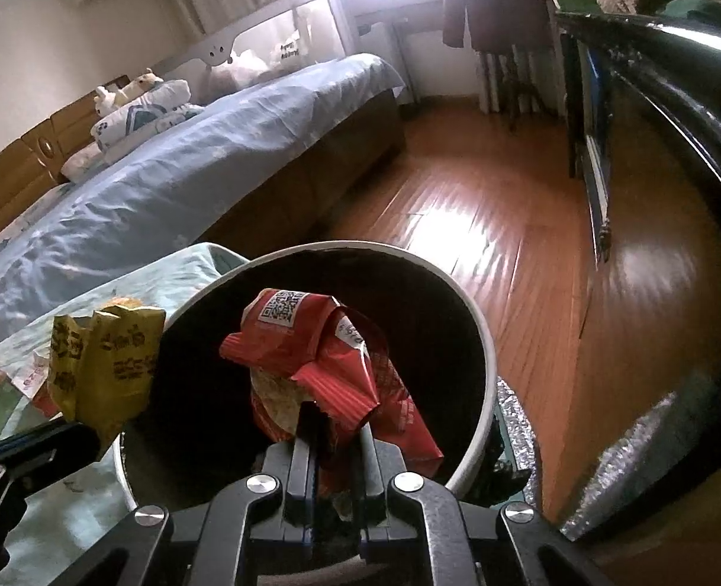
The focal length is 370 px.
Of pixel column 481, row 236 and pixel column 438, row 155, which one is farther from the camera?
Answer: pixel column 438, row 155
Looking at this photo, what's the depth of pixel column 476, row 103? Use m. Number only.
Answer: 2.15
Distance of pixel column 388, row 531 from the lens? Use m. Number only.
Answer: 0.07
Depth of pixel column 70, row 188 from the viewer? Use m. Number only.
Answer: 1.64
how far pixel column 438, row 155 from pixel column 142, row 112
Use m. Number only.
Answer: 1.49
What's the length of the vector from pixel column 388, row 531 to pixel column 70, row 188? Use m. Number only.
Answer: 2.46
